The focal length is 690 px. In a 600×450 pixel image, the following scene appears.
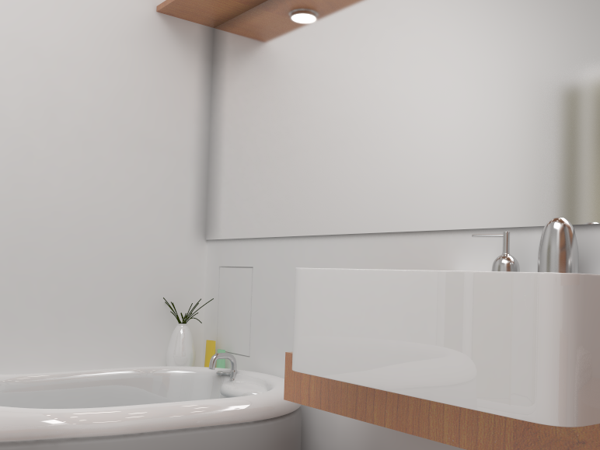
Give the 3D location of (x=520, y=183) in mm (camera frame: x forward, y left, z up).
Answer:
(1670, -529, 98)

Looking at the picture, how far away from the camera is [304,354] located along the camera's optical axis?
4.64 ft

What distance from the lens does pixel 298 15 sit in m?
2.43

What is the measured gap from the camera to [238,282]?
8.61ft

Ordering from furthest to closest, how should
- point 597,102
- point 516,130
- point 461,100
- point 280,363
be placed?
1. point 280,363
2. point 461,100
3. point 516,130
4. point 597,102

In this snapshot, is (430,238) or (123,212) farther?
(123,212)

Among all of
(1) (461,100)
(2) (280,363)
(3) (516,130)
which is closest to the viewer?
(3) (516,130)

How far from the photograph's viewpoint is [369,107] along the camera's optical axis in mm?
2108

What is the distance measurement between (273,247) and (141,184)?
1.98 ft

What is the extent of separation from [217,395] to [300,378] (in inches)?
29.6

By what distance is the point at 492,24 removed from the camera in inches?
69.8

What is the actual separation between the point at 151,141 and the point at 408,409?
5.45 feet

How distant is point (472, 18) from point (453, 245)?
0.60 m

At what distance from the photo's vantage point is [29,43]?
7.95ft

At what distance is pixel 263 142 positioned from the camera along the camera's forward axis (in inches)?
100

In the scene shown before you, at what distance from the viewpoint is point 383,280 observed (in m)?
1.25

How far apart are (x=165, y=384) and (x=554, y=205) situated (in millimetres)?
1461

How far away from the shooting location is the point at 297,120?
2393 millimetres

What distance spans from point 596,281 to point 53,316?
1.95m

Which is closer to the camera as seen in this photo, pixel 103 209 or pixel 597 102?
pixel 597 102

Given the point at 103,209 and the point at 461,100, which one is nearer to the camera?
the point at 461,100

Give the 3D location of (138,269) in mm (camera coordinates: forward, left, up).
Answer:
(2640, 621, -171)

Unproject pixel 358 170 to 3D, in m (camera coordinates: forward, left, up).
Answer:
(2.13, -0.18, 0.17)
